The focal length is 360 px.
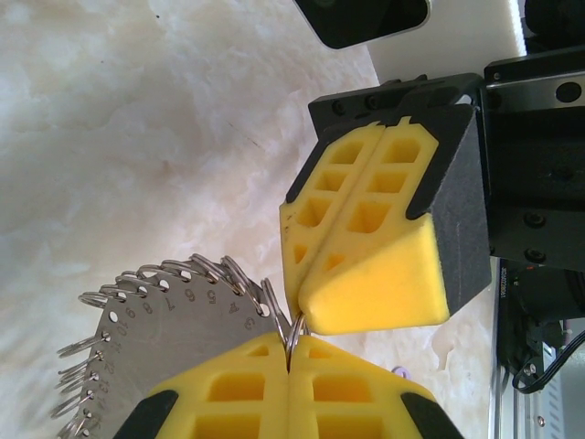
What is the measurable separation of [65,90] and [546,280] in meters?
0.480

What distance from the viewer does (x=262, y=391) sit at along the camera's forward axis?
0.070 meters

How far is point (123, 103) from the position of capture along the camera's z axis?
243 mm

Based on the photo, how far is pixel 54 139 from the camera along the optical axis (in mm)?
210

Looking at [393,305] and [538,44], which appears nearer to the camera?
[393,305]

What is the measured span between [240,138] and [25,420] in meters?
0.218

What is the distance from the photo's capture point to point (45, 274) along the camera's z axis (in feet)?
0.605

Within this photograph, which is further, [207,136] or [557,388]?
[557,388]

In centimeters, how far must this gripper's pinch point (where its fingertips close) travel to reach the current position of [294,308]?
1.2

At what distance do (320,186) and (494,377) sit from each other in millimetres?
357

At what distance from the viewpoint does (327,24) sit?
0.122 m

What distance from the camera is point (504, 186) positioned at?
0.121 metres

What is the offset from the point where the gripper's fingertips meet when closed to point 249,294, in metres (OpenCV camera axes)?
(-0.011, -0.014, 0.008)

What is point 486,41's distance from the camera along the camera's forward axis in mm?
112

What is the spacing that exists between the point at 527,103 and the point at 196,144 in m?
0.209

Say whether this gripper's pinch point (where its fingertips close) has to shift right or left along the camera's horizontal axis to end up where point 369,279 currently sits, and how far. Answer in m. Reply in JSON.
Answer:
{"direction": "right", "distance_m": 0.020}

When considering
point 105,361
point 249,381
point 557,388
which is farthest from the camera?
point 557,388

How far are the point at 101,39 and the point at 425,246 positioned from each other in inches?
10.57

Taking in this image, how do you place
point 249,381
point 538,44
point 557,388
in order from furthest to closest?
point 557,388 → point 538,44 → point 249,381

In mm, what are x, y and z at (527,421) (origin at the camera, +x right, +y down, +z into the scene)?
(246, 202, 362)

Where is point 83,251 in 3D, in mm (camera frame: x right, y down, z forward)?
(-113, 16, 198)

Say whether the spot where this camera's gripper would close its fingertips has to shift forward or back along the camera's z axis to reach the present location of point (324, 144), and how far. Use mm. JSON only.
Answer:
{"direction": "forward", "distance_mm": 31}

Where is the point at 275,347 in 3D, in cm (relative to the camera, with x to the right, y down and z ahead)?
(-0.2, 2.9, 8.3)

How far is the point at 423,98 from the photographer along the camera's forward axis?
111 millimetres

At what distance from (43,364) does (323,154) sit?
0.166m

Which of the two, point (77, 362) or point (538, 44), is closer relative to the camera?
point (538, 44)

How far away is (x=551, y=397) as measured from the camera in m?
0.401
